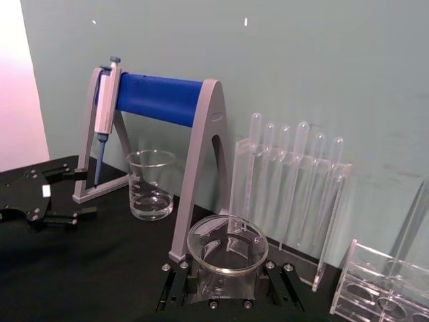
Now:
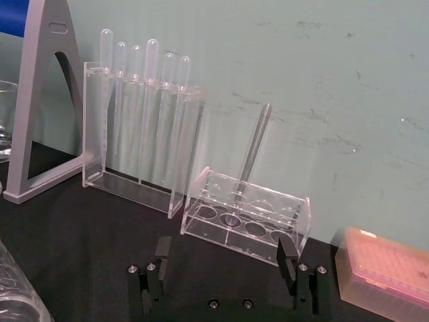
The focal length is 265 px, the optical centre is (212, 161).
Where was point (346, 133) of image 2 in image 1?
out of view
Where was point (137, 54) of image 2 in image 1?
[286, 134]
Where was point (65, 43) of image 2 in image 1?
[220, 127]
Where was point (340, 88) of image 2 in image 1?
out of view
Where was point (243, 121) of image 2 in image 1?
[399, 194]
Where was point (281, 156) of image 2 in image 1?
out of view
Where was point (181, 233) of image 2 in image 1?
[331, 312]
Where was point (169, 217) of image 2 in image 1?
[314, 290]
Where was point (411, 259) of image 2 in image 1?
out of view
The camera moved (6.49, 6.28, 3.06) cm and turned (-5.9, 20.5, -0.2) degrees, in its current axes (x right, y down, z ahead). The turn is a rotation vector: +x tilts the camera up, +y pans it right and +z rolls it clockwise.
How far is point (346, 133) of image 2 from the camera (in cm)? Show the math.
Same point in image 1: out of view, so can't triangulate
Depth ≈ 34.3 cm
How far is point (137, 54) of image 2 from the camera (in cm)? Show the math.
Same point in image 1: (286, 134)
Lens distortion: small
With the camera's turn undone = (286, 134) rotated by (5.9, -20.5, 0.2) degrees = (190, 107)
Disparity in x = 190 − 137 = 53 px
Pixels from centre = 190 − 212 = -22 px
Depth = (focal length × move right − pixels from centre × move ahead) / disparity = (265 × 6.49 − (-22) × 3.06) / 53 = (1719.85 − (-67.32)) / 53 = 1787.17 / 53 = 33.7 cm
